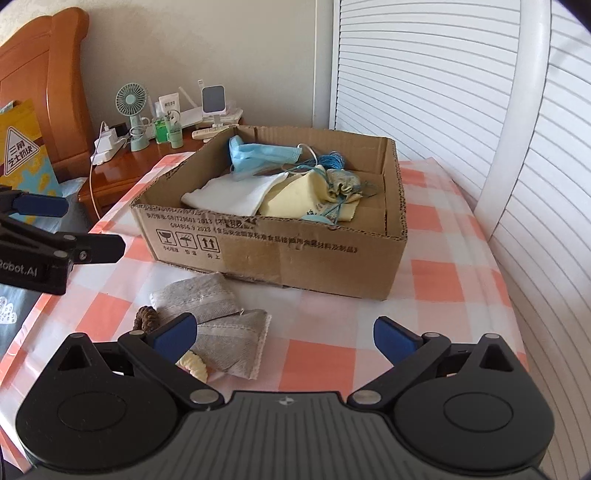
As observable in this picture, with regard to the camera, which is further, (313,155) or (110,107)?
(110,107)

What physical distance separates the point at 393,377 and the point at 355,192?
30.0 cm

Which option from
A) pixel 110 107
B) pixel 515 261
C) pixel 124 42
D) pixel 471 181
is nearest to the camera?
pixel 515 261

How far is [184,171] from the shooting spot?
0.316 metres

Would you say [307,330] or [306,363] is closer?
[306,363]

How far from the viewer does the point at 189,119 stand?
2.514 ft

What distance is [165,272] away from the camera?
0.282 meters

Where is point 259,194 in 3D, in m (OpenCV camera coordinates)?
(-0.031, -0.069, 0.318)

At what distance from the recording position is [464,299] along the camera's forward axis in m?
0.236

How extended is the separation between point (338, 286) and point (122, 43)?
102.1 centimetres

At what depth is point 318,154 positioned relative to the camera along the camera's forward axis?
0.412 metres

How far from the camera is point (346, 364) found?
20.4 centimetres

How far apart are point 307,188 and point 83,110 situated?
0.817 meters

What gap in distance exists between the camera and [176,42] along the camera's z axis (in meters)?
0.668

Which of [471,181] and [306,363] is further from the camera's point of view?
[471,181]

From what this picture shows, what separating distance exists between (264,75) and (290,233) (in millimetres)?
882

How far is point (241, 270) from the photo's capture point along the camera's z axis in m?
0.257

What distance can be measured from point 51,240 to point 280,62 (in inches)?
38.60

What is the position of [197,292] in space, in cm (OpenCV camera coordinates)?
(-7.8, 3.4, 23.4)

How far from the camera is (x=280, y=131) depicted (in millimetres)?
401

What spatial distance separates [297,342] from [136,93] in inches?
31.46

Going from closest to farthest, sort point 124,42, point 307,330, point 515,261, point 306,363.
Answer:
point 306,363 → point 307,330 → point 515,261 → point 124,42

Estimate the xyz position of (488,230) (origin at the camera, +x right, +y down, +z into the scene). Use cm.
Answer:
(30.9, -3.4, 33.8)
